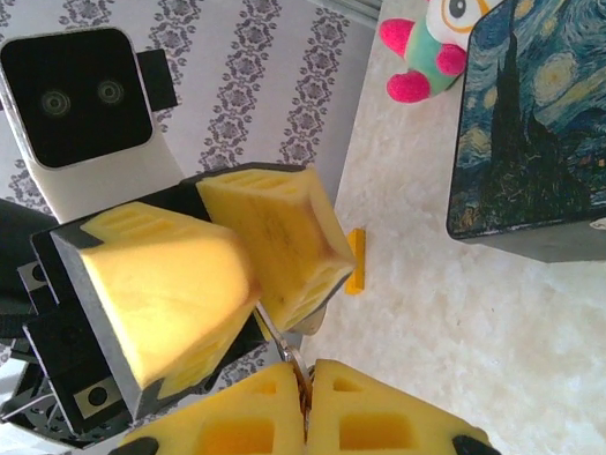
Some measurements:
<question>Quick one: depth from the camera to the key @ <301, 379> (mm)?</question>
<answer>around 83 millimetres</answer>
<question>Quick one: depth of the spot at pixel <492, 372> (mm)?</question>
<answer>around 367 millimetres</answer>
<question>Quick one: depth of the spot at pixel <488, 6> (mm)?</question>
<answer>around 394 millimetres</answer>
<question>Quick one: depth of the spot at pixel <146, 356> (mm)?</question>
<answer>around 94 millimetres</answer>
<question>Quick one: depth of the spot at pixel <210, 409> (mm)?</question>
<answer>around 73 millimetres</answer>
